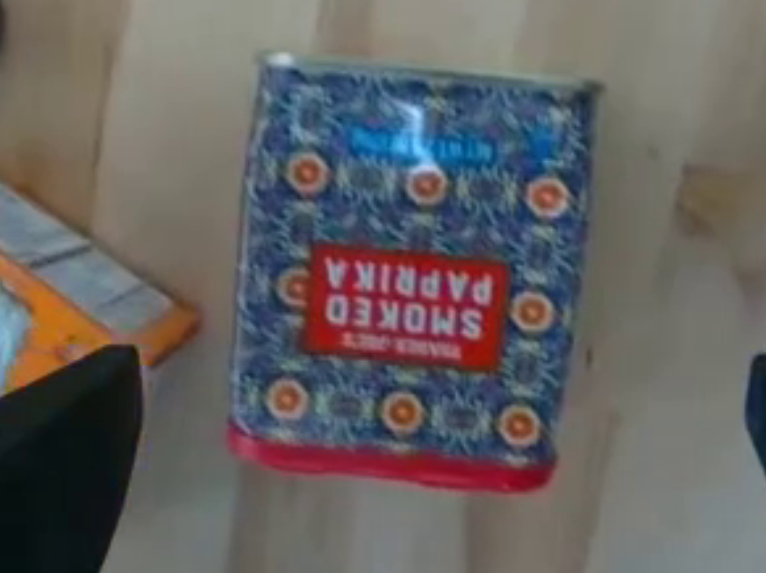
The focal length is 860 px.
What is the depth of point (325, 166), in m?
0.158
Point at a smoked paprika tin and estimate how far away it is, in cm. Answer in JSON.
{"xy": [419, 166], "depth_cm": 15.6}
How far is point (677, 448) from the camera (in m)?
0.207
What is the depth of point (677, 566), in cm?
21.2
